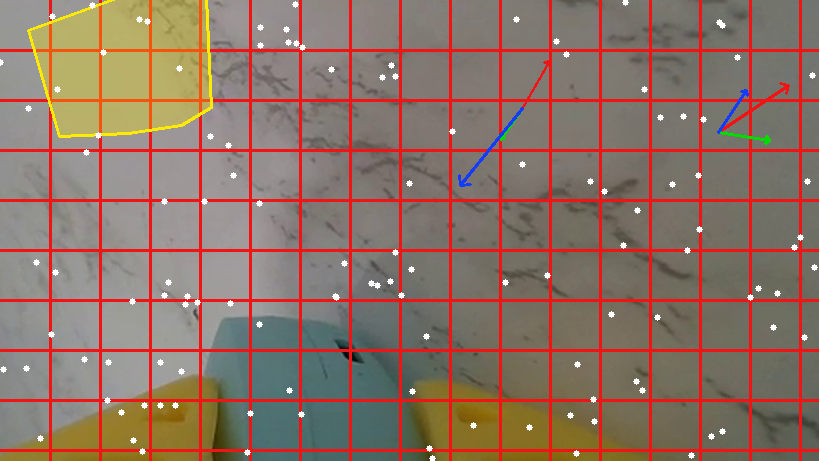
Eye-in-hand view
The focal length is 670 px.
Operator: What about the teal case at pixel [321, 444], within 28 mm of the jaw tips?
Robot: Yep
